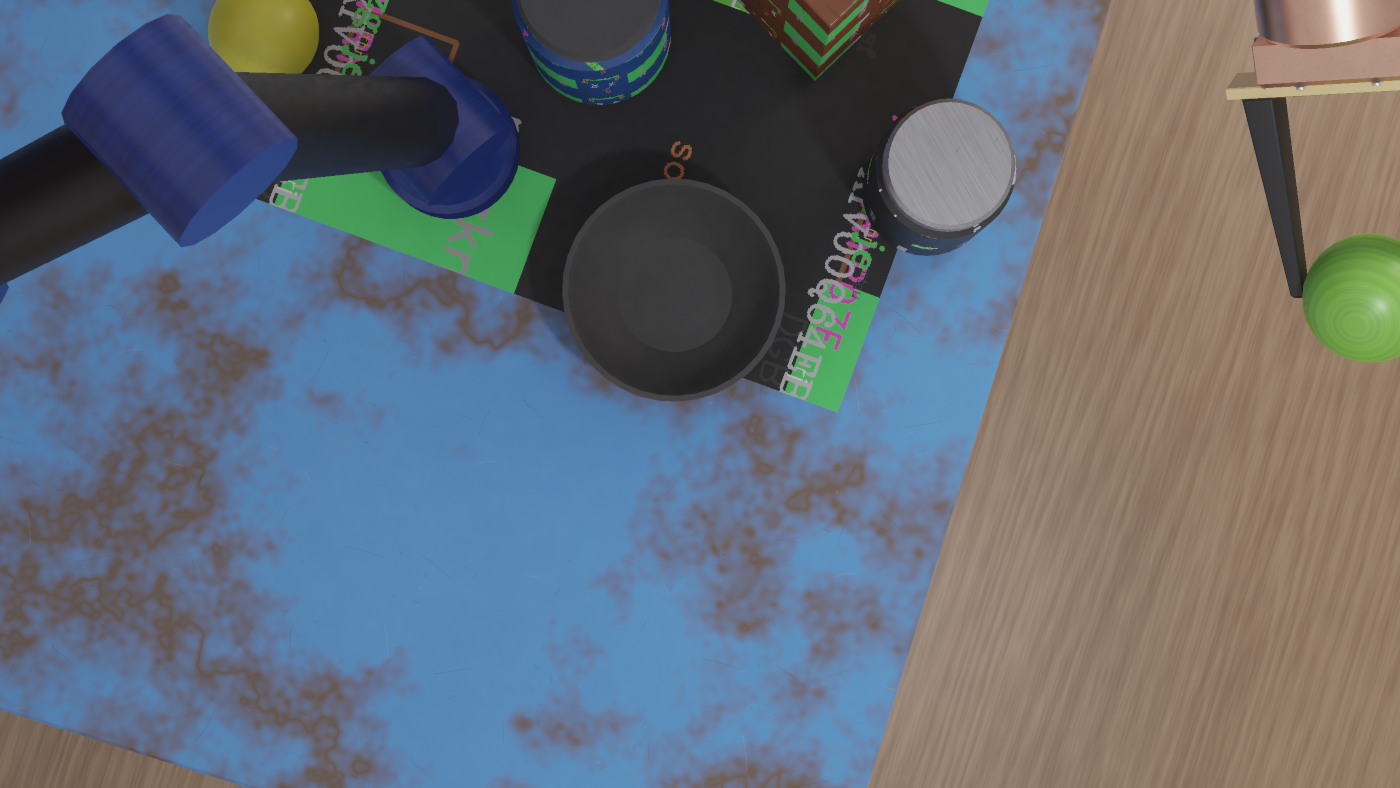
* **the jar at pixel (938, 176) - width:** 0.2 feet
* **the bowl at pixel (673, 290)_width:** 0.4 feet
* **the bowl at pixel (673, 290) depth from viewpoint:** 4.2 feet
